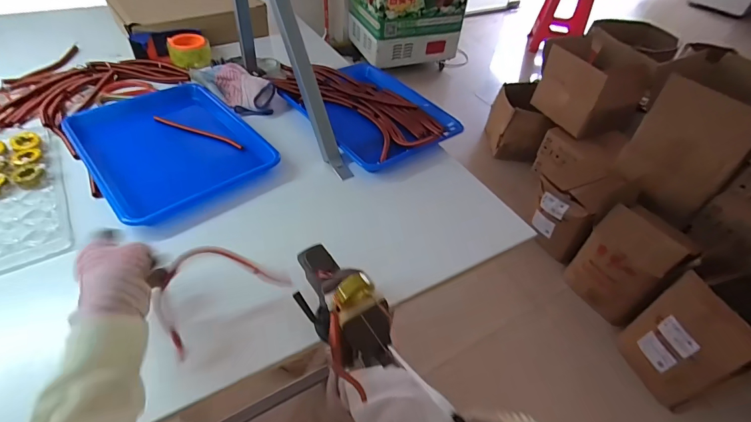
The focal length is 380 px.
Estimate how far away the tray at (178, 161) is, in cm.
67.1
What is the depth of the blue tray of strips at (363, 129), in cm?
77.2
